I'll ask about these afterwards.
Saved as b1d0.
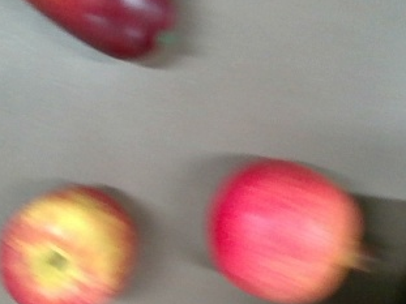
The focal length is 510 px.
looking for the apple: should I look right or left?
left
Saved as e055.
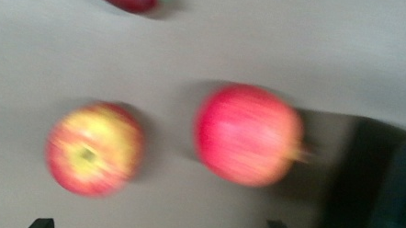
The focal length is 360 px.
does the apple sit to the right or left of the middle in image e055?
left
